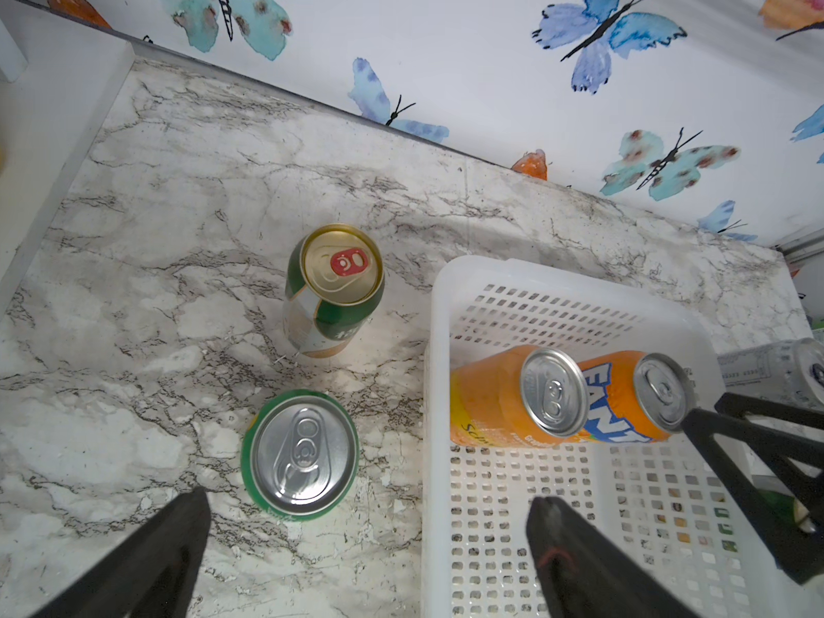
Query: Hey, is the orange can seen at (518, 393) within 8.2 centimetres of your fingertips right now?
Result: No
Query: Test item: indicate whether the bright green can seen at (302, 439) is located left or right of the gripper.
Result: Left
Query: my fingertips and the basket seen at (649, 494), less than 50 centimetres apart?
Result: Yes
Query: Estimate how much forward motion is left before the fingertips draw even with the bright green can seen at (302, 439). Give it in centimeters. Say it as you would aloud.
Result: Seven centimetres
